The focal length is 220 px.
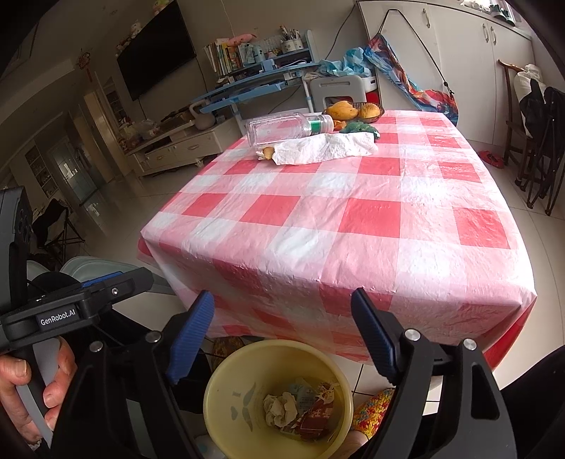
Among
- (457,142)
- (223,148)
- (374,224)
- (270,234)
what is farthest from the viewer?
(223,148)

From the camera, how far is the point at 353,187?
23.3 centimetres

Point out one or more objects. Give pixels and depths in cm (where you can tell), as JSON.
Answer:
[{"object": "clear plastic bottle", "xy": [286, 129]}, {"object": "red wrapper", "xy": [314, 417], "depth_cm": 33.5}, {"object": "blue desk", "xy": [261, 81], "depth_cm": 95.6}, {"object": "yellow bin", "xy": [226, 388], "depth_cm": 29.1}, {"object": "red-checked table", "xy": [353, 219], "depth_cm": 19.6}, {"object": "white paper sheet", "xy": [321, 150], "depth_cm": 31.1}]

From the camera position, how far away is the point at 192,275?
276 mm

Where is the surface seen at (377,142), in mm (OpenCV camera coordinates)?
(157, -157, 310)

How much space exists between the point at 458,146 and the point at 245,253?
362mm

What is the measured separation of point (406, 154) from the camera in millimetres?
259

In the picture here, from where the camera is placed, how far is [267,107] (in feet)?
4.853

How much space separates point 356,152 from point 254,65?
1463 mm

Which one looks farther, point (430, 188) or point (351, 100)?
point (351, 100)

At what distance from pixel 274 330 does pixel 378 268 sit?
246mm

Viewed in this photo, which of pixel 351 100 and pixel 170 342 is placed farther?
pixel 351 100

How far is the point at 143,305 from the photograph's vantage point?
41.6 centimetres

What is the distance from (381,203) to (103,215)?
9.830ft

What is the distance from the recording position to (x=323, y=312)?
0.190m

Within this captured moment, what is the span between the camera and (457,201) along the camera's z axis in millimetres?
169

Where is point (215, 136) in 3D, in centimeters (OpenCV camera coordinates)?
(-50.2, -75.6, 145.7)

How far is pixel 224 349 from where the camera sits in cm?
50.1
